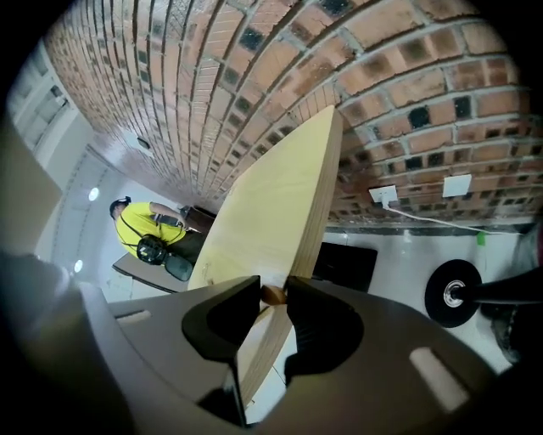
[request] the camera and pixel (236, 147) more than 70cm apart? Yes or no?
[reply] No
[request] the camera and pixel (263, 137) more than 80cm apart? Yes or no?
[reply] No
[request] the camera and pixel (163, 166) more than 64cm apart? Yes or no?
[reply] Yes
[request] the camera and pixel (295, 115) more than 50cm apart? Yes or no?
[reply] No
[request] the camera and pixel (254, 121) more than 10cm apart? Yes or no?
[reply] Yes
